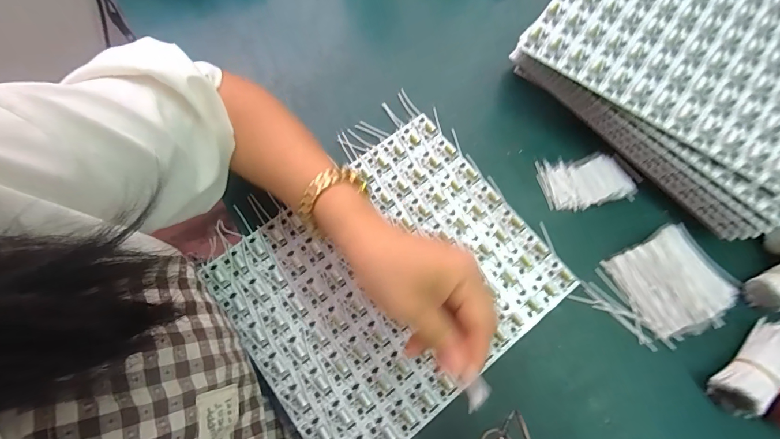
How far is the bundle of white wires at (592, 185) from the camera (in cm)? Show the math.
Edge pixels: (541, 189), (630, 177)
True span: about 9.6 cm
Span in pixels = sqrt((630 - 541)^2 + (189 - 177)^2) = 90 px
Focal length: about 370 px
Depth = focal length * true span / span in pixels = 370 * 9.6 / 90 = 39.5 cm
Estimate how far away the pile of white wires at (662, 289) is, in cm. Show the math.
Edge pixels: (642, 242), (705, 330)
True span: about 10.5 cm
Span in pixels = sqrt((705 - 642)^2 + (330 - 242)^2) = 108 px
Depth = focal length * true span / span in pixels = 370 * 10.5 / 108 = 36.0 cm
